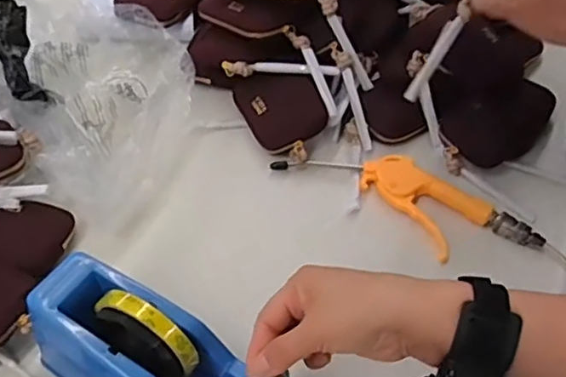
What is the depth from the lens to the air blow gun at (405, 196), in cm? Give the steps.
Opposite edges: (270, 165), (544, 242)
Actual size parallel to the image plane ≈ 29.3 cm
Apparent size = √((544 - 270)² + (242 - 165)²) = 285 px
Focal length ≈ 630 px
Depth = focal length · actual size / apparent size = 630 · 29.3 / 285 = 64.8 cm
